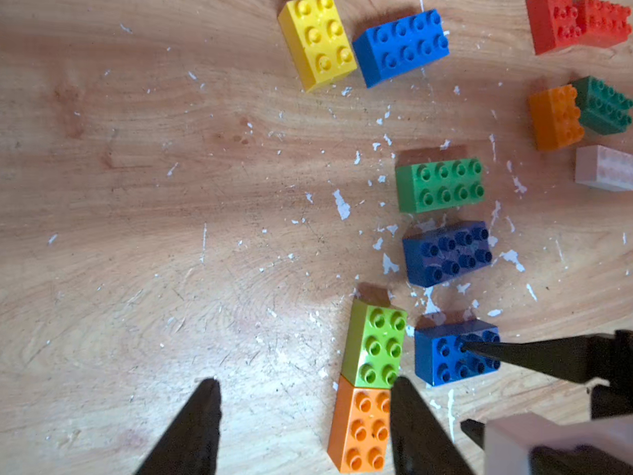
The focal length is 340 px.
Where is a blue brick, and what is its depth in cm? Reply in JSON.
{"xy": [399, 47], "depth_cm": 23.3}
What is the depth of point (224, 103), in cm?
20.8
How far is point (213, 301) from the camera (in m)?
0.204
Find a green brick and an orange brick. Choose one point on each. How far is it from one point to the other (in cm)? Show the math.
Green brick: pixel (376, 333), depth ≈ 22.4 cm
Orange brick: pixel (362, 412), depth ≈ 21.7 cm
Gap in the image plane ≈ 4.6 cm
Depth gap = 22.4 - 21.7 = 0.7 cm
Total distance = sqrt(gap in the image plane^2 + depth gap^2) = sqrt(4.6^2 + 0.7^2) = 4.7 cm
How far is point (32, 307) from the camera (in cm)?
17.1
